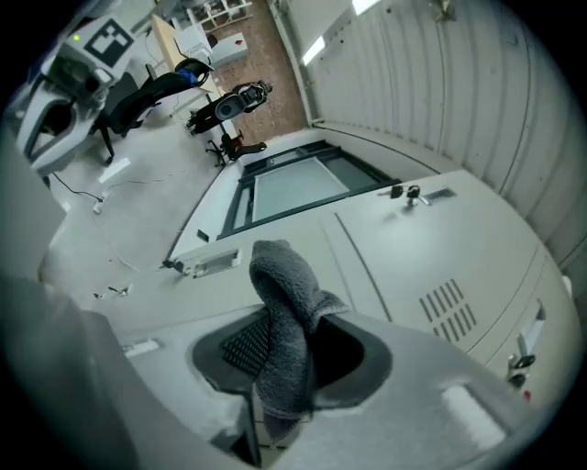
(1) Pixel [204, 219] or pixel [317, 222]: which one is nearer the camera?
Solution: pixel [317, 222]
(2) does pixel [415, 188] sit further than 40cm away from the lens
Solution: nope
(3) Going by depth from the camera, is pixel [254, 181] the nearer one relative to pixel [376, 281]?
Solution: nope
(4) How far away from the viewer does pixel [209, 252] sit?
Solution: approx. 26.1cm
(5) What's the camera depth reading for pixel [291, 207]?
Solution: approx. 166.5cm
